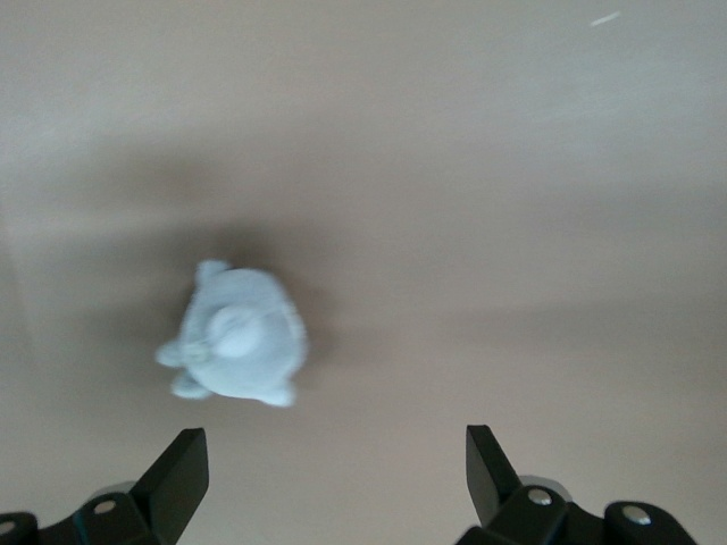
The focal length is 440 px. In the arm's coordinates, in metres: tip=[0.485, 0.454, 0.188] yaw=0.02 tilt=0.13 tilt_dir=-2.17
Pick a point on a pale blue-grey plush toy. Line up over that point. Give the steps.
Pale blue-grey plush toy: at (241, 345)
Spot straight below the gripper: (368, 297)
Gap right in the image ≈ -0.083 m
Gap up in the image ≈ -0.019 m
Image right, in the arm's axes = (cos(yaw), sin(yaw)) = (cos(0.02), sin(0.02)) = (1.000, 0.020)
Image up, in the arm's axes = (-sin(yaw), cos(yaw)) = (-0.020, 1.000)
Move = gap right × image right + gap up × image up = -0.083 × (1.000, 0.020) + (-0.019) × (-0.020, 1.000) = (-0.083, -0.021) m
New position = tip + move = (0.485, 0.454) + (-0.083, -0.021) = (0.402, 0.433) m
Length of the move = √((-0.083)² + (-0.021)²) = 0.086 m
Lined up before moving (within 0.02 m)? 0.086 ≥ 0.02, so no
